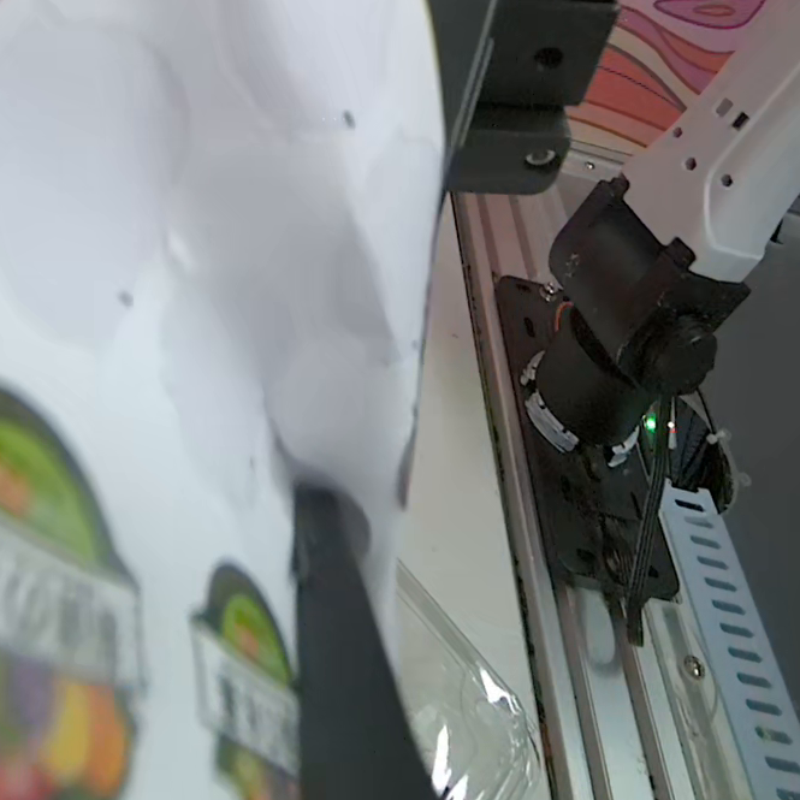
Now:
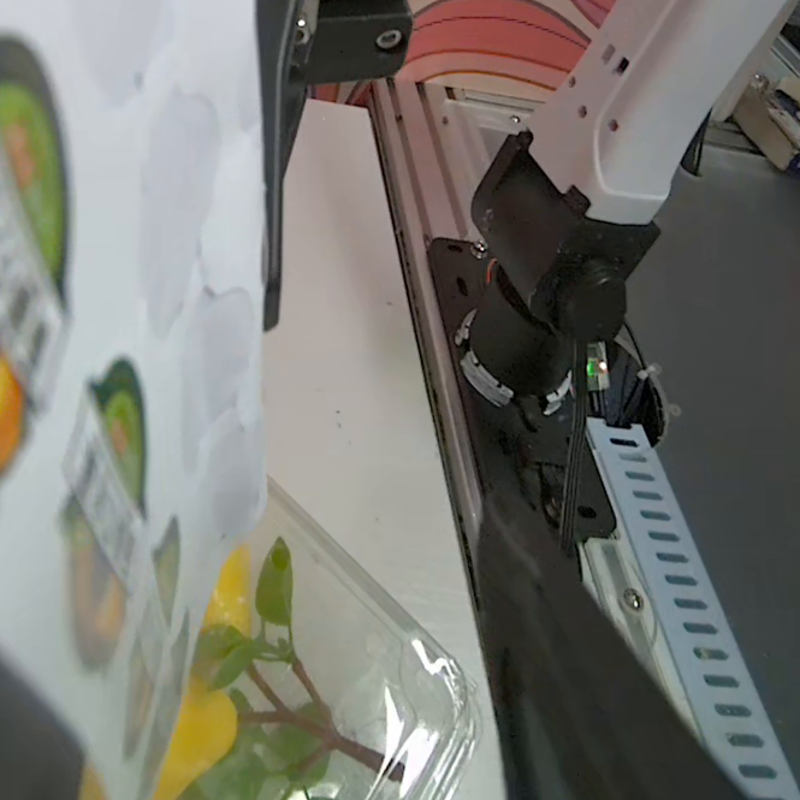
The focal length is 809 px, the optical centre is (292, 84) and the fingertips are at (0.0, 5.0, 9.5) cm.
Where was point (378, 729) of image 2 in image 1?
[437, 758]
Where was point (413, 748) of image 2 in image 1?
[468, 784]
